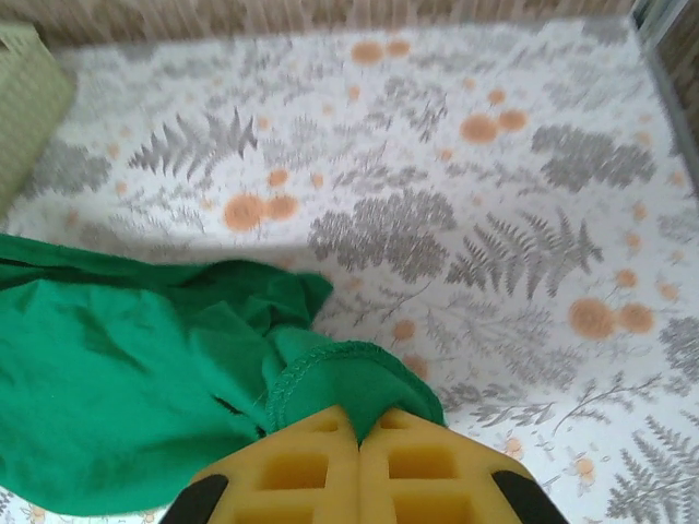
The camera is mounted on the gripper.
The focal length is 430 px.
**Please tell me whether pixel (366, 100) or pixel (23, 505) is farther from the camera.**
Pixel (366, 100) is further.

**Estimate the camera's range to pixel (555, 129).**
48.2 centimetres, roughly.

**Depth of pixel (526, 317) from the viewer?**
Roughly 40.2 centimetres from the viewpoint.

